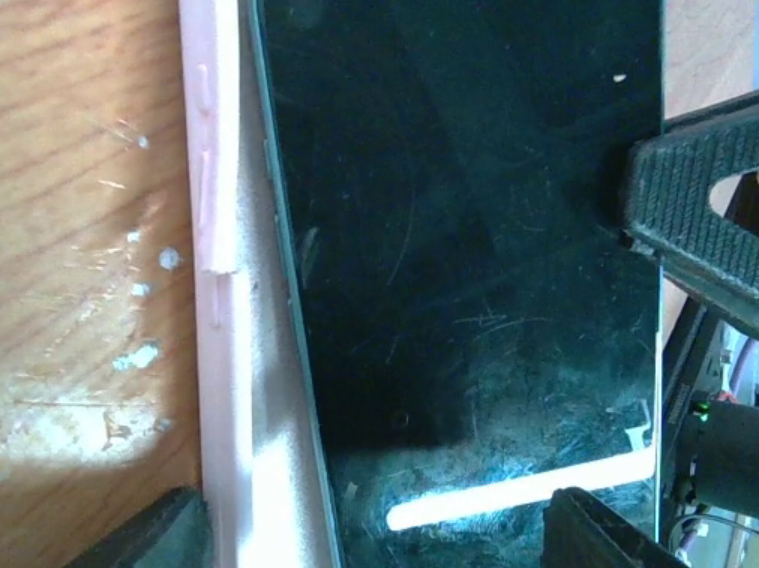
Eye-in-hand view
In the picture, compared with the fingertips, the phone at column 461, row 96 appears higher.
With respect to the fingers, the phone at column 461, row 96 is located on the right.
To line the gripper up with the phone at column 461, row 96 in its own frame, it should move 0.5 inches right and 2.5 inches up.
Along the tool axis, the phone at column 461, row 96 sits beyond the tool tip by 1.1 inches.
